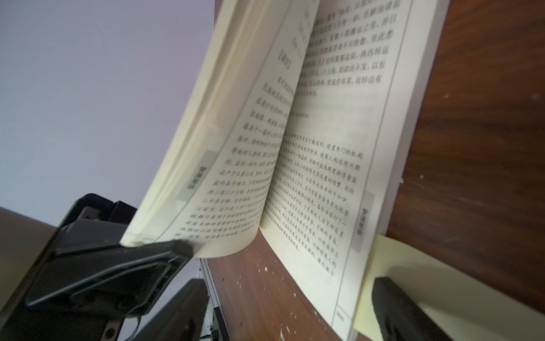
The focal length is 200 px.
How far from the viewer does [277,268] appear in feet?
0.61

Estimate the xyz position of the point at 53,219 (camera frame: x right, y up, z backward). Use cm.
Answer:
(-44.7, -9.3, -42.9)

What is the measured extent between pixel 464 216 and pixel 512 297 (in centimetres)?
2.4

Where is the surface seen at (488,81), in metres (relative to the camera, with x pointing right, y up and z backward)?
(0.074, 0.028, -0.066)

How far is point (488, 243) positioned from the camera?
0.211ft

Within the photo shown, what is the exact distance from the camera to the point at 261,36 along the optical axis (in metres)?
0.08

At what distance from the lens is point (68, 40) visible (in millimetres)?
386

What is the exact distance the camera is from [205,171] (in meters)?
0.10

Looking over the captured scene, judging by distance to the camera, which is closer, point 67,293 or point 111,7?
point 67,293

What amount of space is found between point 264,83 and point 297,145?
62mm

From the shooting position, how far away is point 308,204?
0.14 metres

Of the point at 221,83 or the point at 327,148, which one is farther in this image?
the point at 327,148

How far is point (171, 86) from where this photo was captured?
46.6 centimetres

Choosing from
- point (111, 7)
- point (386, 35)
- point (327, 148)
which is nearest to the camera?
point (386, 35)

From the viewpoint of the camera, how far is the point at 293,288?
16.2 cm

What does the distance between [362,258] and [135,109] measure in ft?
1.69

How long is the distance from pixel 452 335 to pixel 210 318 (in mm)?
451

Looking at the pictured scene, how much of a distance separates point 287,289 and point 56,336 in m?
0.15

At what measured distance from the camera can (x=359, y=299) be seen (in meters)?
0.10

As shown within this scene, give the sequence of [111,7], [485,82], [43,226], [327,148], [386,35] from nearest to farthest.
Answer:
[485,82], [386,35], [327,148], [43,226], [111,7]

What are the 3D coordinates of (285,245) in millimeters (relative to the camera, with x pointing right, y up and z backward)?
(11, -57, -165)

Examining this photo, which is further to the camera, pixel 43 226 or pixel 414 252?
pixel 43 226

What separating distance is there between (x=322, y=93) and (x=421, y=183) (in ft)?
0.24
